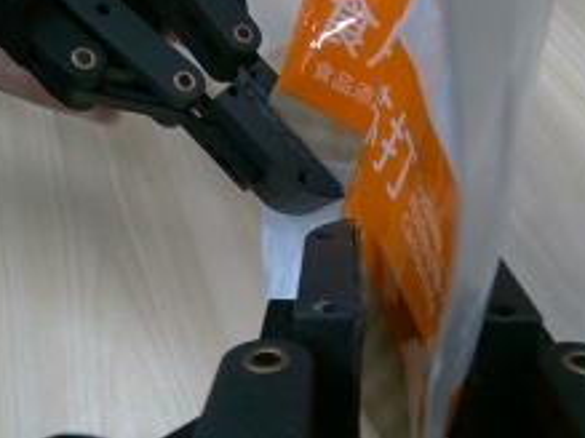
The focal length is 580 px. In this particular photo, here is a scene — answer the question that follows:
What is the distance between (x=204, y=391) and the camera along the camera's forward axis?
0.684ft

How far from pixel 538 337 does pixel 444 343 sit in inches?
0.48

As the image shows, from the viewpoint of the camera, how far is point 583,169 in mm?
230

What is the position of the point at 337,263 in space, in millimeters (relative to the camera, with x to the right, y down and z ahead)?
(7, 7, 89)

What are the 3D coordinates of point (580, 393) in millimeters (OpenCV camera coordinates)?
(32, 20, 62)

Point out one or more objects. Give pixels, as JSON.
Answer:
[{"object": "bag", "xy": [410, 172]}]

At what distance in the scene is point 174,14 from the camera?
16.1cm

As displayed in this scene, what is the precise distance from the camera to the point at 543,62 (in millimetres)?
267

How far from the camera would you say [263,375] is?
0.068 meters

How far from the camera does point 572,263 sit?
0.685 feet

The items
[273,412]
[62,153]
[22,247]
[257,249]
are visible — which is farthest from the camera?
[62,153]

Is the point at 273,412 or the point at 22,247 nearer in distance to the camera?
the point at 273,412

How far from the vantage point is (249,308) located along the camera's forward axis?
0.224 metres

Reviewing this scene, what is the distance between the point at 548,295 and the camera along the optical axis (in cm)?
20.4

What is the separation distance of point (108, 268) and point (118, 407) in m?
0.060

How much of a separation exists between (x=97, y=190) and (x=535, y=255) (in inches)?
7.55

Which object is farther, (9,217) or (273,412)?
(9,217)

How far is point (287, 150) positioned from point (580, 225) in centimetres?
13.3
